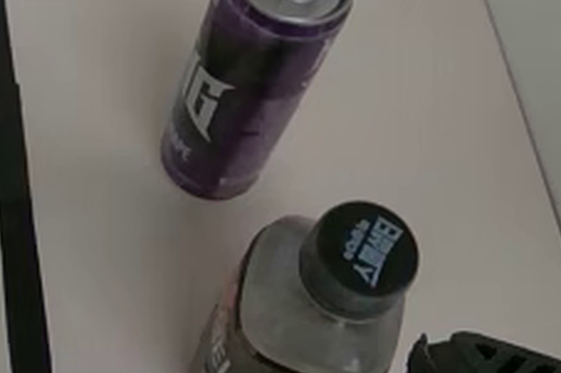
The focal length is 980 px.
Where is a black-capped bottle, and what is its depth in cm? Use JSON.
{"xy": [302, 332], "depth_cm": 36.7}
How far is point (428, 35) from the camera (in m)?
0.600
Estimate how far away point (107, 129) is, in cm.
53.7
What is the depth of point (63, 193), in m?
0.517
